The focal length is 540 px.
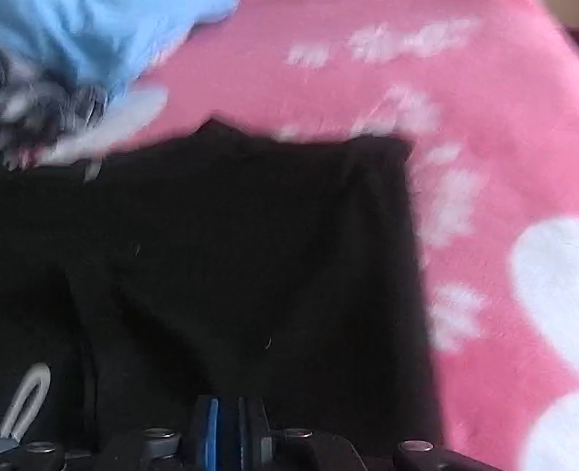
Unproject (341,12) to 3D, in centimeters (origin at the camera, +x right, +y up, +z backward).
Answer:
(5.4, 21.6, -50.0)

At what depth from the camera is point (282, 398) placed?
0.21m

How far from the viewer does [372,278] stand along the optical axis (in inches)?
9.45

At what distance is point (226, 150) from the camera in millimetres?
330

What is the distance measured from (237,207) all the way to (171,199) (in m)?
0.04

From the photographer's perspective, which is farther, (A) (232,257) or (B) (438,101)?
(B) (438,101)

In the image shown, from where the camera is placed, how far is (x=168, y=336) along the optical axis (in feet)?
0.77

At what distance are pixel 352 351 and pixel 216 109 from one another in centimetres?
23.3

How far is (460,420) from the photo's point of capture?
0.634 feet

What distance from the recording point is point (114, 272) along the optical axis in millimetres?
272

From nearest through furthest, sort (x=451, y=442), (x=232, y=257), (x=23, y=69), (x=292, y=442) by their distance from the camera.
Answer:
(x=292, y=442), (x=451, y=442), (x=232, y=257), (x=23, y=69)

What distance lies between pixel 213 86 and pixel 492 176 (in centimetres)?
22.9

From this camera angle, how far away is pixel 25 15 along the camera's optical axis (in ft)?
1.31

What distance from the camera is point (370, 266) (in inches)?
9.64

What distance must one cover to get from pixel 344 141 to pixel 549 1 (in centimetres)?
150.7

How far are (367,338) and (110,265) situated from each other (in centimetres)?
14.0

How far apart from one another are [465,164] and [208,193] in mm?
147

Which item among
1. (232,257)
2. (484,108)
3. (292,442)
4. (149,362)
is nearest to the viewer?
(292,442)

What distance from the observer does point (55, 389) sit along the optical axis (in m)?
0.23

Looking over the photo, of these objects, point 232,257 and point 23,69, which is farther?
point 23,69

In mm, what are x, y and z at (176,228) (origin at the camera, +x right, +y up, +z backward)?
(-60, 4, -289)

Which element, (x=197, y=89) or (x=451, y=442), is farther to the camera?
(x=197, y=89)

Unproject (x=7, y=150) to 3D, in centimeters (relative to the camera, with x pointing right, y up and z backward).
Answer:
(-22.2, 7.2, -39.3)
